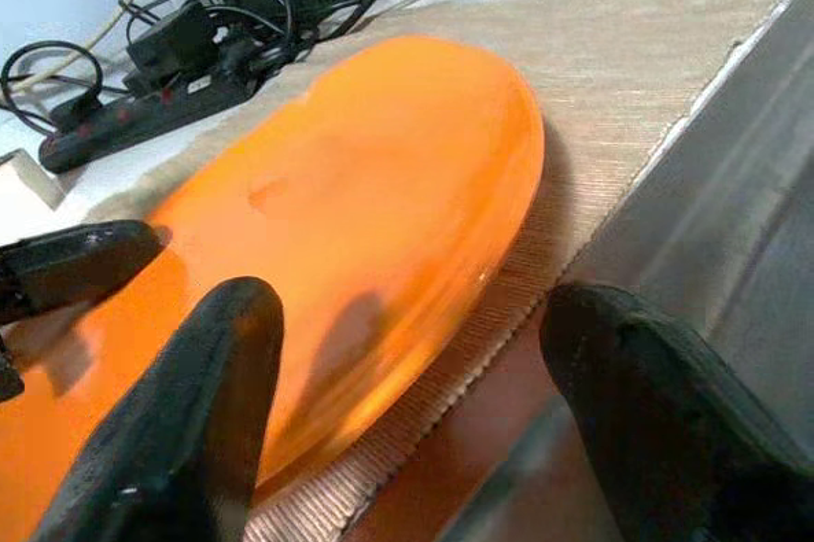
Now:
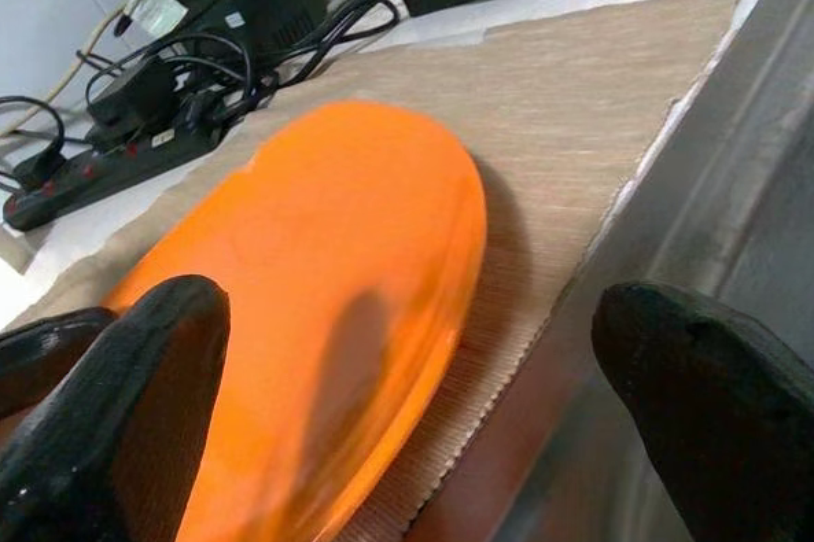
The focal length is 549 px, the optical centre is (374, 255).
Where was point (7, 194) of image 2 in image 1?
[43, 136]
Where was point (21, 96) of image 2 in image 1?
[62, 42]
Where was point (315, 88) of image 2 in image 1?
[355, 42]
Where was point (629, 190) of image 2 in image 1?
[682, 125]
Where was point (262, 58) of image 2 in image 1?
[303, 12]
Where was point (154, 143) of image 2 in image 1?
[190, 89]
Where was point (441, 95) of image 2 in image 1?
[485, 44]
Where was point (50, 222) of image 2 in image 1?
[82, 165]
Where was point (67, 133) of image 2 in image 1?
[105, 82]
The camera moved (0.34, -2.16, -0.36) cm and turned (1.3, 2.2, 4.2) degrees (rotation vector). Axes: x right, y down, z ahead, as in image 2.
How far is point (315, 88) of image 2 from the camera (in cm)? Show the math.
Match in image 1: (355, 42)
Lens distortion: small
With the camera's turn undone = (355, 42) rotated by (-1.3, -2.2, -4.2) degrees = (319, 58)
Shift in y = 58 − 88 = -30 px
Pixels from centre = 58 − 255 = -197 px
Depth = (focal length × move down − pixels from centre × move ahead) / shift = (549 × (-2.16) − (-197) × (-0.36)) / (-30) = (-1185.84 − 70.92) / (-30) = -1256.76 / (-30) = 41.9 cm
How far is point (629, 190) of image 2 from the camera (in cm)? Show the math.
Match in image 1: (682, 125)
Lens distortion: small
With the camera's turn undone = (682, 125) rotated by (-1.3, -2.2, -4.2) degrees = (644, 120)
Shift in y = 120 − 190 = -70 px
Pixels from centre = 120 − 255 = -135 px
Depth = (focal length × move down − pixels from centre × move ahead) / shift = (549 × (-2.16) − (-135) × (-0.36)) / (-70) = (-1185.84 − 48.6) / (-70) = -1234.44 / (-70) = 17.6 cm
